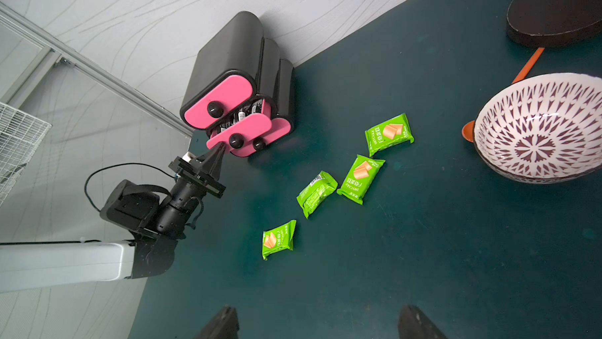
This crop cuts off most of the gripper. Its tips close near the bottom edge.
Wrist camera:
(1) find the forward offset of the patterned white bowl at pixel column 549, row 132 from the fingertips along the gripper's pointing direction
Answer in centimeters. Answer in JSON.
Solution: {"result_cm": 19.6}
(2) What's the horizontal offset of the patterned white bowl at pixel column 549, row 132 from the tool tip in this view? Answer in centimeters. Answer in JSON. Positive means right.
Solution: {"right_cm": 26.6}
